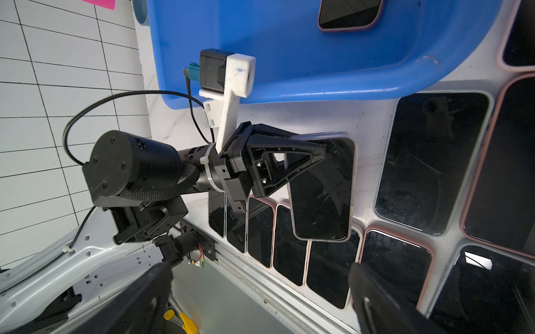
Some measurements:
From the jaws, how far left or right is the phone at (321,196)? right by 8.0 centimetres
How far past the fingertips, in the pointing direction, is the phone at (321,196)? 15.1 centimetres
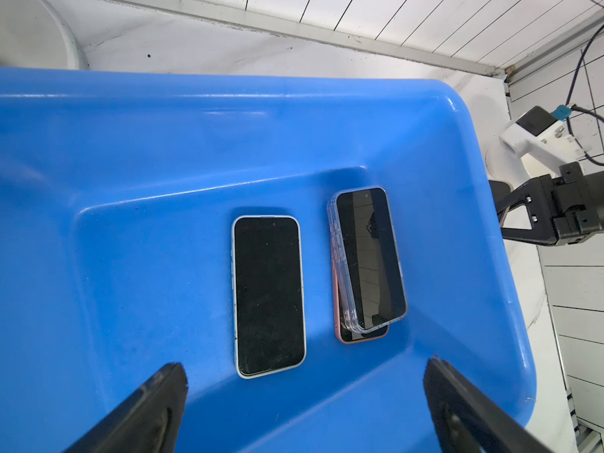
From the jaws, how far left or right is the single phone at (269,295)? left by 2.6 centimetres
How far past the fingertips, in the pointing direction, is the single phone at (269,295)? 14.6 centimetres
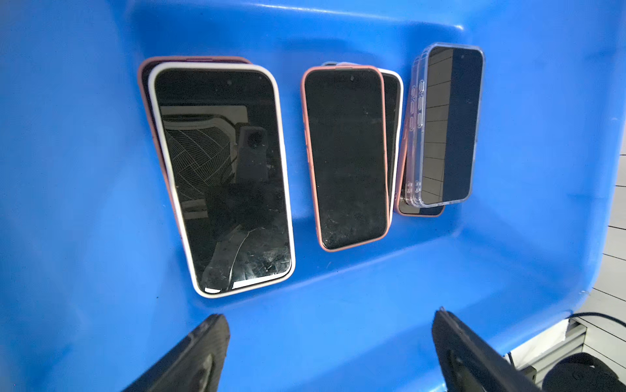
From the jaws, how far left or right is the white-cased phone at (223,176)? left by 6.7 centimetres
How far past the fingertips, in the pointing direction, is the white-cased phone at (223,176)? 7.9 centimetres
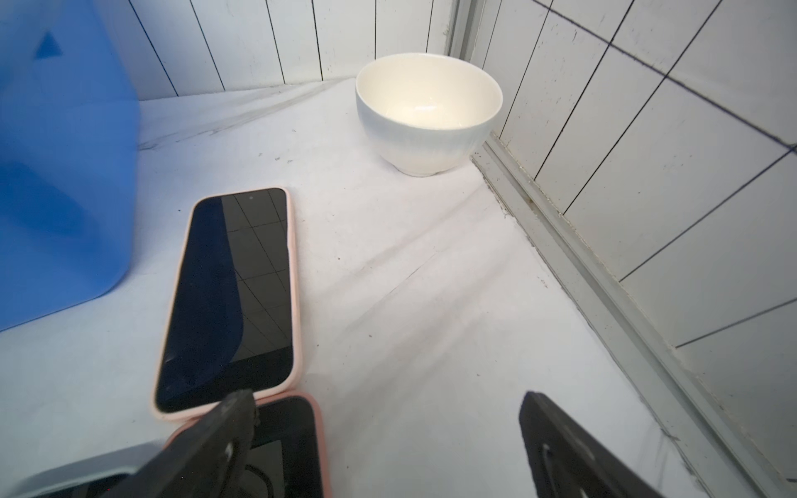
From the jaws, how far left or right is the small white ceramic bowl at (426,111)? right by 3.8 centimetres
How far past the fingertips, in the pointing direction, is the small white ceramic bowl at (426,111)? 27.8 centimetres
